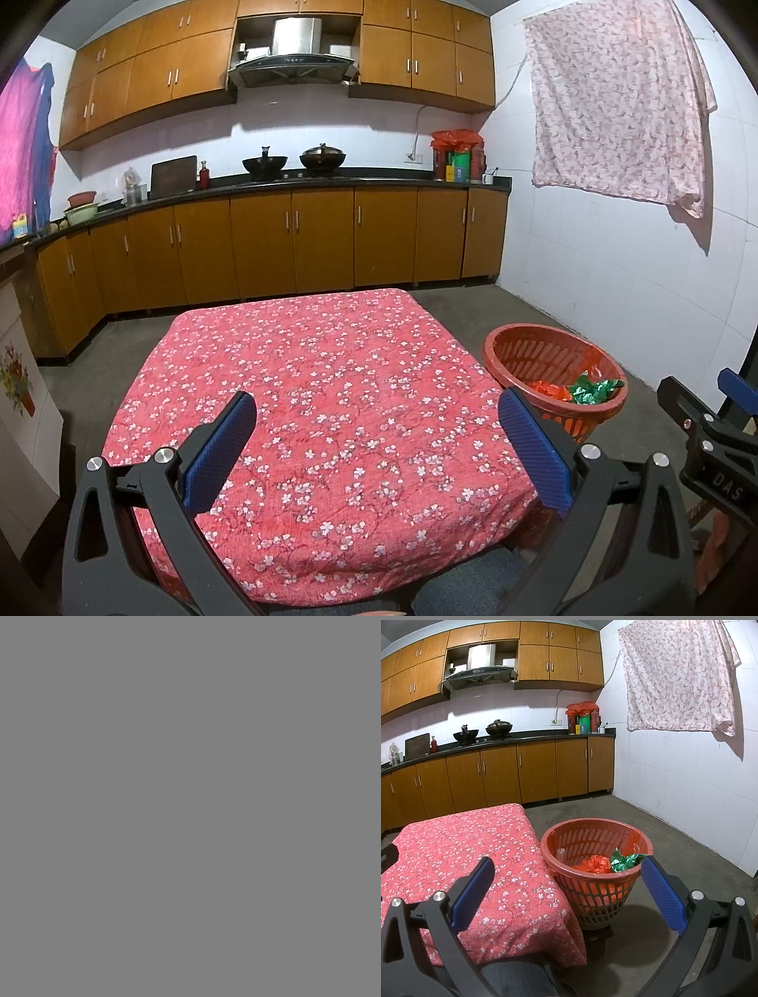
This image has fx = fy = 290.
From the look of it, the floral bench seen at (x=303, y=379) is 0.36m from the camera.
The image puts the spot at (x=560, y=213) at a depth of 1.49m.
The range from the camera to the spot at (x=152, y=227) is 1.35m.
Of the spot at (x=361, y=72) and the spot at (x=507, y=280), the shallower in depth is the spot at (x=361, y=72).
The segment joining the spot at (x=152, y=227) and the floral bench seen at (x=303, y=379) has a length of 1.73m.
